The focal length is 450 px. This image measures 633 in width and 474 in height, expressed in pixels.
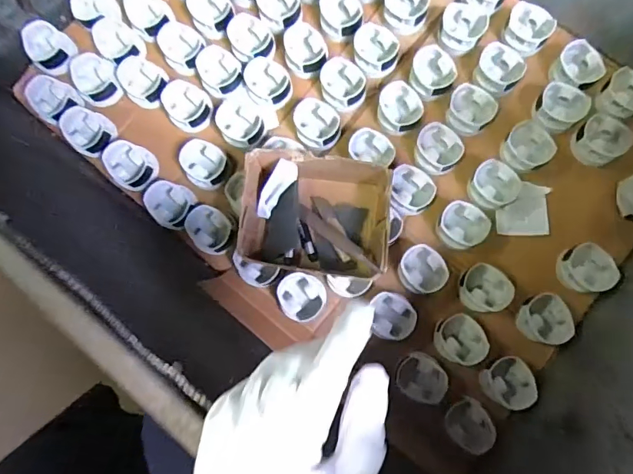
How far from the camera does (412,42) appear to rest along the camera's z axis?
0.792 m

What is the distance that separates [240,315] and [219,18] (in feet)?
1.715

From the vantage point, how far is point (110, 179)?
0.809 metres

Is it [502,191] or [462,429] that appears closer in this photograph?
[462,429]

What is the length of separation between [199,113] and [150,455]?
21.53 inches

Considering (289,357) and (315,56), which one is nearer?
(289,357)

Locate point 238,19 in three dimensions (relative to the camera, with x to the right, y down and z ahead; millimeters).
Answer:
(-136, -382, 795)

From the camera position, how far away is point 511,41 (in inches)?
29.85

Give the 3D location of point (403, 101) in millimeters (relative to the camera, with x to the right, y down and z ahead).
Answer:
(147, -228, 750)

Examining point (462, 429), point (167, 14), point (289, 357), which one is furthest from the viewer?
point (167, 14)

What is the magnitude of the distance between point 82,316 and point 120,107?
0.619 m

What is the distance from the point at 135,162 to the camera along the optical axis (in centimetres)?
77.8

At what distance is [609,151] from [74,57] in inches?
36.34

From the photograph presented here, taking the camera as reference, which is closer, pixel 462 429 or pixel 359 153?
pixel 462 429

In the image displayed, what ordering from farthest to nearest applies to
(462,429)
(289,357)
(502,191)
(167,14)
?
(167,14) → (502,191) → (462,429) → (289,357)

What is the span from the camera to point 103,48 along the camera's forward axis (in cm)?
79.5

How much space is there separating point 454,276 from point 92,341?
1.856 feet

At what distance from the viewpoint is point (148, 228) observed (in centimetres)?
71.1

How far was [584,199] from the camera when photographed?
746 millimetres

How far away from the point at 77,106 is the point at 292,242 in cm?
45.1

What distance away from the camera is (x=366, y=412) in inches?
9.66

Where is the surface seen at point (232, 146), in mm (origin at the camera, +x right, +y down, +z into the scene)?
(-145, -157, 787)

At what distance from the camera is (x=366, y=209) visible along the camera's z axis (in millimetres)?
701
